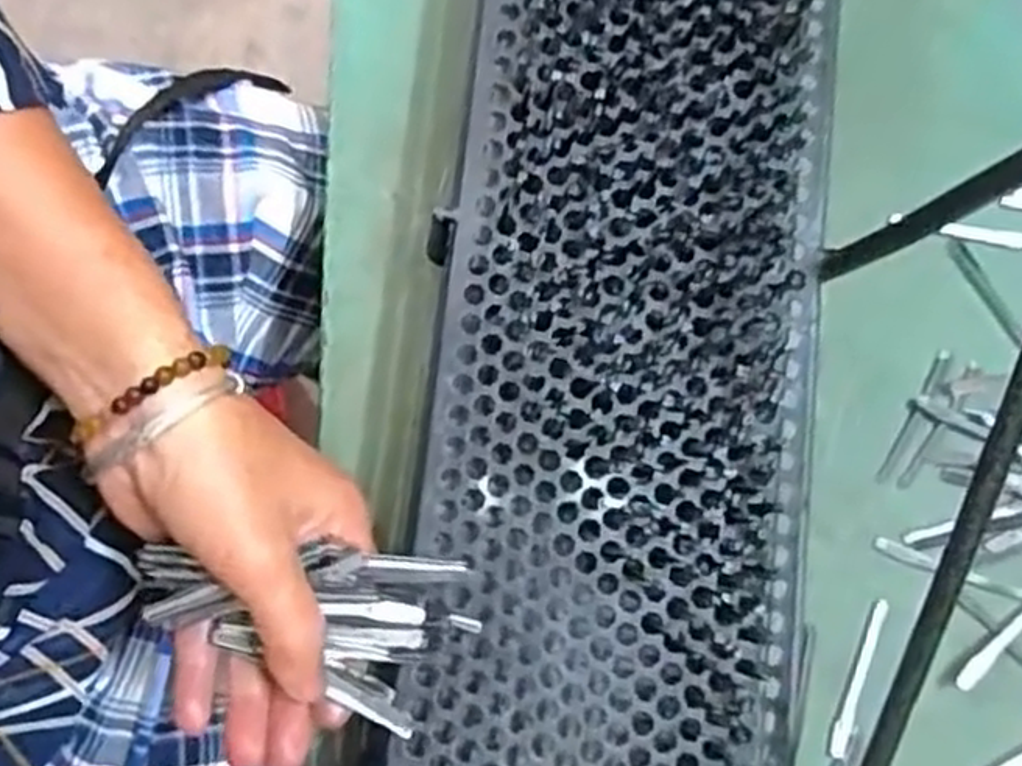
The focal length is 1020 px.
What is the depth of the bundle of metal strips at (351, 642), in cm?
34.3
